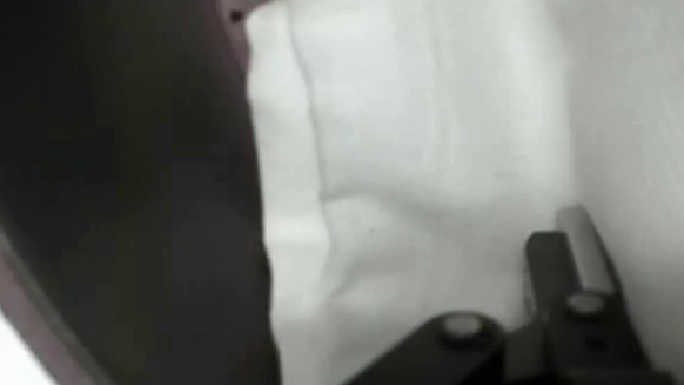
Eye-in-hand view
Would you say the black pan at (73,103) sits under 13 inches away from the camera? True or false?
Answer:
true
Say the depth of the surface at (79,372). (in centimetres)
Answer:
14.4 centimetres.
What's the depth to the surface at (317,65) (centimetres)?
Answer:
16.5 centimetres or so.
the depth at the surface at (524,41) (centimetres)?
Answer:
Close to 15.4 centimetres.
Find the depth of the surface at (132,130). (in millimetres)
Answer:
Somewhere near 177 millimetres.
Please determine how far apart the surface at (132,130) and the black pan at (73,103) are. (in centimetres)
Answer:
1.3 centimetres
